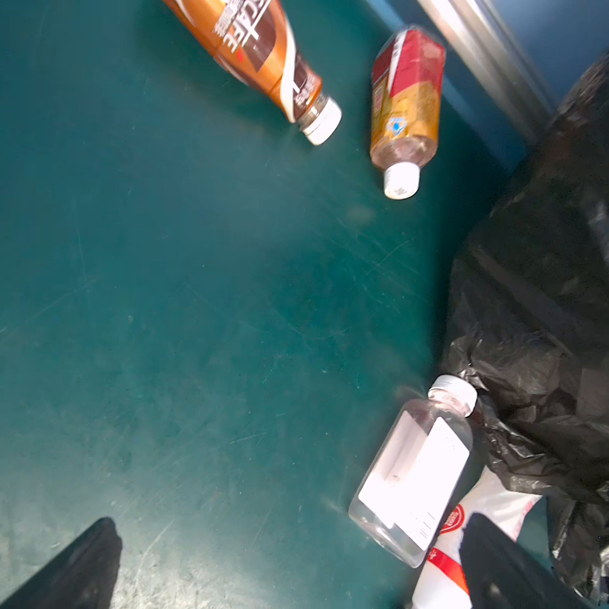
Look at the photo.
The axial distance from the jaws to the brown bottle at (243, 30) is 230 millimeters.
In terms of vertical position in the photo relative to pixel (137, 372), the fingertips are further down.
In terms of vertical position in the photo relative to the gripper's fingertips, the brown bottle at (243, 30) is further up.
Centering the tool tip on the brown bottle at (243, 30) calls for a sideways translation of 28 millimeters left.
